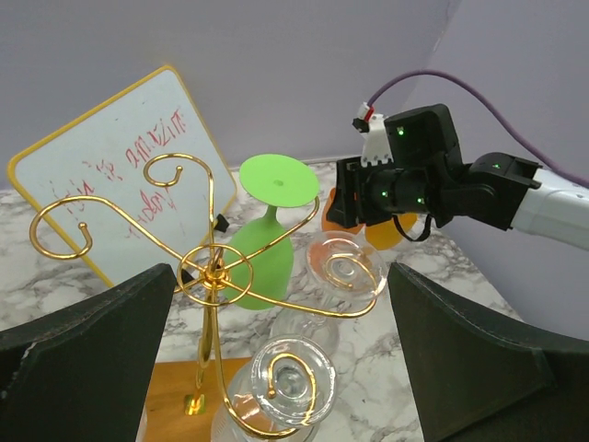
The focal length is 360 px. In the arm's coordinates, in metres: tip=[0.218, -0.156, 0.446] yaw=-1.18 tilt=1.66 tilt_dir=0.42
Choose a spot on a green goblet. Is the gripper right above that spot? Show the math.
Green goblet: at (281, 181)
Going straight down, the gripper lands at: (238, 374)
Error right in the image ≈ 0.017 m
Error up in the image ≈ 0.175 m
Image right, in the arm's axes = (cos(yaw), sin(yaw)) = (cos(-1.18), sin(-1.18)) = (0.381, -0.925)
Image up, in the arm's axes = (-sin(yaw), cos(yaw)) = (0.925, 0.381)
Move = error right × image right + error up × image up = 0.017 × (0.381, -0.925) + 0.175 × (0.925, 0.381) = (0.168, 0.051) m
Target = tip + move = (0.218, -0.156) + (0.168, 0.051) = (0.386, -0.105) m
Length of the move = √(0.168² + 0.051²) = 0.176 m
Lined up (within 0.02 m)? 0.176 ≥ 0.02, so no
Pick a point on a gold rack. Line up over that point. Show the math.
Gold rack: at (213, 276)
Going straight down, the gripper lands at: (238, 374)
Error right in the image ≈ -0.026 m
Error up in the image ≈ 0.073 m
Image right, in the arm's axes = (cos(yaw), sin(yaw)) = (cos(-1.18), sin(-1.18)) = (0.381, -0.925)
Image up, in the arm's axes = (-sin(yaw), cos(yaw)) = (0.925, 0.381)
Move = error right × image right + error up × image up = -0.026 × (0.381, -0.925) + 0.073 × (0.925, 0.381) = (0.058, 0.052) m
Target = tip + move = (0.218, -0.156) + (0.058, 0.052) = (0.276, -0.104) m
Length of the move = √(0.058² + 0.052²) = 0.078 m
Lined up before moving (within 0.02 m)? 0.078 ≥ 0.02, so no
